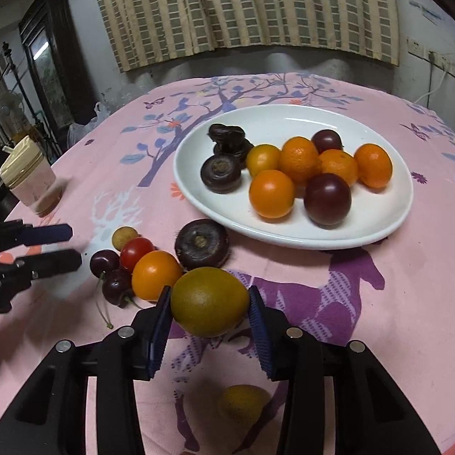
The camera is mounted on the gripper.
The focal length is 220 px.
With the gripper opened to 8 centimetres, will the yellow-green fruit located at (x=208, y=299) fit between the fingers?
Yep.
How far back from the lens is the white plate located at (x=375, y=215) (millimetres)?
154 millimetres.
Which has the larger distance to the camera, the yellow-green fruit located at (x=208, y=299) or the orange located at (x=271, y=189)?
The orange.
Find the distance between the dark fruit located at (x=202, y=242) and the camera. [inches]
6.3 inches.
